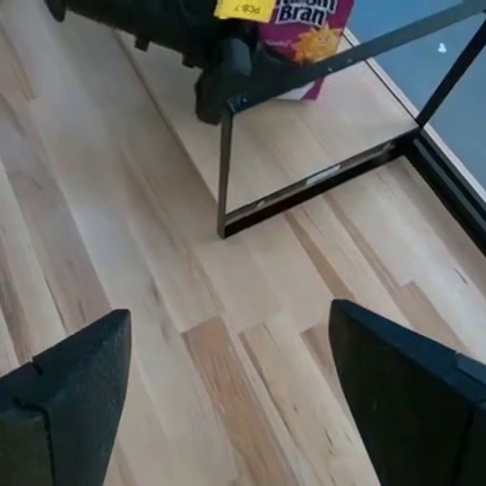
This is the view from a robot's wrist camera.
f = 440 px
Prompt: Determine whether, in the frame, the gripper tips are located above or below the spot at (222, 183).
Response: below

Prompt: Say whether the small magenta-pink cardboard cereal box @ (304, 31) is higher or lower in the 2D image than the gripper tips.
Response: higher

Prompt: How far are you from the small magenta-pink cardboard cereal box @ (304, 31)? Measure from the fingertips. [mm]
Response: 303 millimetres

